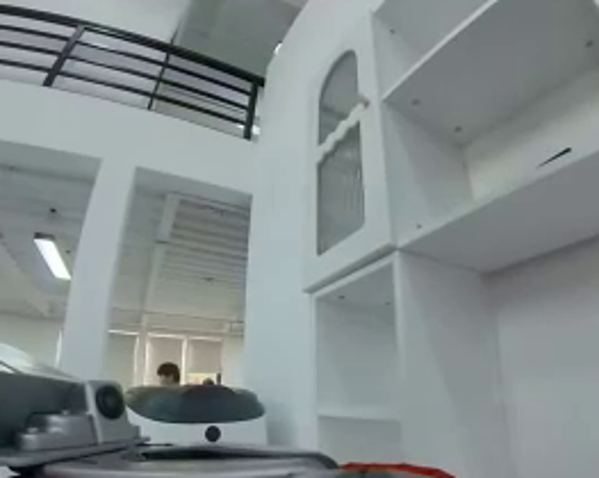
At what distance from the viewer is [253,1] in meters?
3.12

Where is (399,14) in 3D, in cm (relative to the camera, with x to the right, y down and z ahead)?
(21.7, -54.8, 74.6)

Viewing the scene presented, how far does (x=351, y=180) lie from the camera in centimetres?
66.4

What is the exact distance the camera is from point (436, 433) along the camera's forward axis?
0.41 meters

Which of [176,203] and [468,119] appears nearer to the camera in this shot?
[468,119]

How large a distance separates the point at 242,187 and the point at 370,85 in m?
1.78

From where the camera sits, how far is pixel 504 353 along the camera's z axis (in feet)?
1.71

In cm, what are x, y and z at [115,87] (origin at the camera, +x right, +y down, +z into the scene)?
(-143.1, -116.9, 252.9)

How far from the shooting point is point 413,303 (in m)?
0.48

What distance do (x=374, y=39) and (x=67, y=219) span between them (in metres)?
3.17

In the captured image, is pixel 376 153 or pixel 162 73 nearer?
pixel 376 153

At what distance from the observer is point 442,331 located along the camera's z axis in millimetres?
489

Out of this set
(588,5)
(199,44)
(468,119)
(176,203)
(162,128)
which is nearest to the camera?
(588,5)

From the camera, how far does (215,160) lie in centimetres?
235.6

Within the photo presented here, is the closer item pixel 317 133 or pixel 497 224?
pixel 497 224

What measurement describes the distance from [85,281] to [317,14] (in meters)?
2.07

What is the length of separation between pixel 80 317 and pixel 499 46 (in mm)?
1984

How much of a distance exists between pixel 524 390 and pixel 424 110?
56.3 cm

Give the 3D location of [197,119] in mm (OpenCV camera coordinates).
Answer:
(-856, -987, 2852)

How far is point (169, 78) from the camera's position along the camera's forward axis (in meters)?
2.83

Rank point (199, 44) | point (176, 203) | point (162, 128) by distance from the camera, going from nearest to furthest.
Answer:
point (162, 128), point (176, 203), point (199, 44)

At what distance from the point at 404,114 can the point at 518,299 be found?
41.7cm

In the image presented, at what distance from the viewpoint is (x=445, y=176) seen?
637mm
